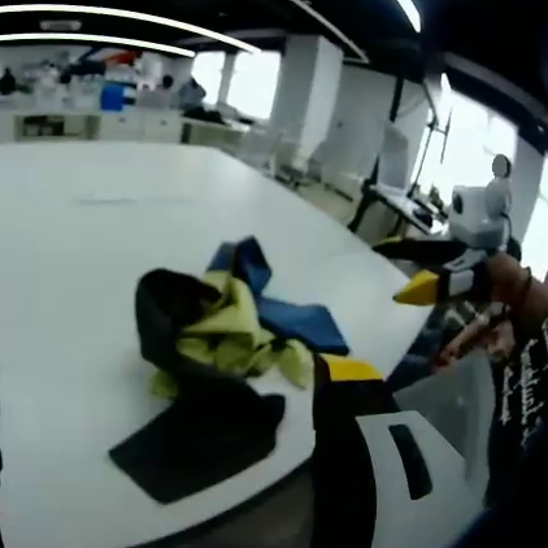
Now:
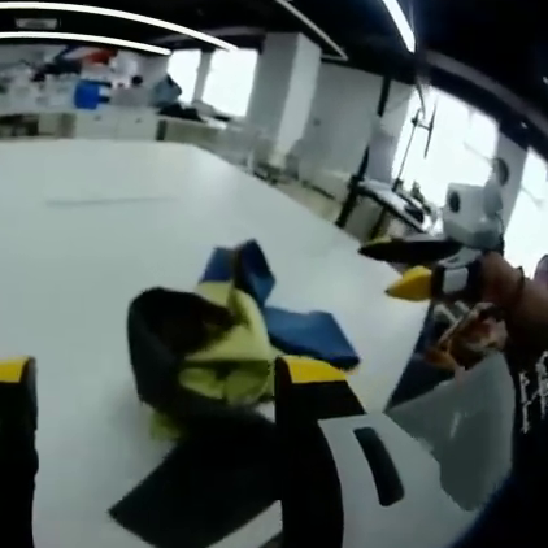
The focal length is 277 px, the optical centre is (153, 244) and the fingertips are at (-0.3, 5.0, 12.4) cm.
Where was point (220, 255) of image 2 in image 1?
[224, 248]
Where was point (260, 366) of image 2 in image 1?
[243, 338]
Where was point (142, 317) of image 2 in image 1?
[148, 293]
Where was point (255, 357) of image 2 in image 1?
[239, 330]
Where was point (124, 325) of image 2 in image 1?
[132, 299]
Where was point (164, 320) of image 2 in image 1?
[171, 300]
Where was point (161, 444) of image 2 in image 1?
[160, 401]
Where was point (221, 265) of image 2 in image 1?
[224, 257]
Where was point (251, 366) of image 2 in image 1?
[235, 337]
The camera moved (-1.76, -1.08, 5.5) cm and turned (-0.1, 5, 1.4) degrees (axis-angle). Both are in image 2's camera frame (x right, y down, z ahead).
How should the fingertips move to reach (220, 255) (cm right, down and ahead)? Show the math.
In image 1: (224, 248)
Lens distortion: small
Corrected for the turn = (224, 248) rotated by (0.1, -5, -1.4) degrees = (199, 246)
Shift in x = 199 - 220 = -21 px
Pixels from centre = 199 - 153 = 46 px
Depth = (focal length * move right - pixels from centre * move ahead) / shift = (277 * (-1.76) - 46 * 5.5) / (-21) = (-487.52 - 253) / (-21) = -740.52 / (-21) = 35.3 cm
Right of the camera: about 8.7 cm
Down from the camera: about 1.4 cm
Offset = (right, down, depth) - fingertips = (8.7, 1.4, 35.3) - (-0.3, 5.0, 12.4) = (9.0, -3.6, 22.9) cm
Between the fingers? no
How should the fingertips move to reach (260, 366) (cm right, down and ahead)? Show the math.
In image 1: (243, 338)
Lens distortion: too large to triangulate
Depth by eye: about 19.9 cm
Right of the camera: about 8.8 cm
Down from the camera: about 10.1 cm
Offset = (right, down, depth) - fingertips = (8.8, 10.1, 19.9) - (-0.3, 5.0, 12.4) = (9.1, 5.1, 7.5) cm
Between the fingers? no
